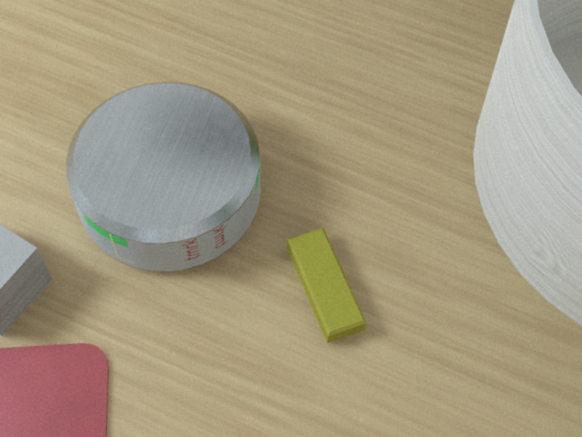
the point at (217, 138) depth estimate: 15 in
the can @ (165, 175) depth estimate: 15 in
camera range to the block @ (326, 285): 15 in
closer: the point at (471, 138) or the point at (539, 205): the point at (539, 205)
the block @ (326, 285)–the point at (528, 71) distance: 5 in
depth of the point at (60, 127): 17 in
the point at (211, 108) range from camera: 16 in
